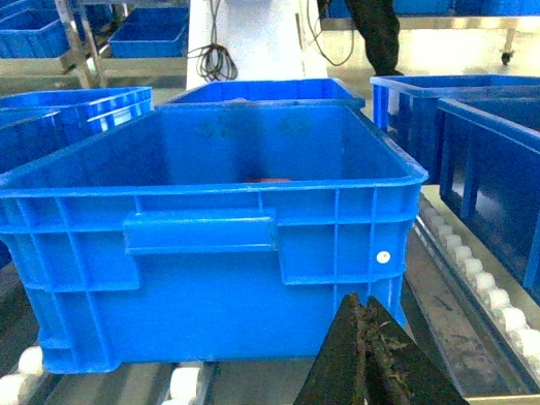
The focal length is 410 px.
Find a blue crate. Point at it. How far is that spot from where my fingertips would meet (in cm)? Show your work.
Where the fingertips would meet: at (342, 335), depth ≈ 10.1 cm
Blue crate: at (165, 257), depth ≈ 29.0 cm
Forward = object depth − fingertip depth = 29.0 − 10.1 = 18.9 cm
Right of the fingertips ≈ -10.7 cm
Down from the fingertips ≈ -1.2 cm
Straight-line distance = √(forward² + right² + down²) = √(18.9² + (-10.7)² + (-1.2)²) = 21.8 cm
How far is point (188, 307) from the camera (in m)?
0.31
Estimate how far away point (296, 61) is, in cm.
143.6
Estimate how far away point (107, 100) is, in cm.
83.9
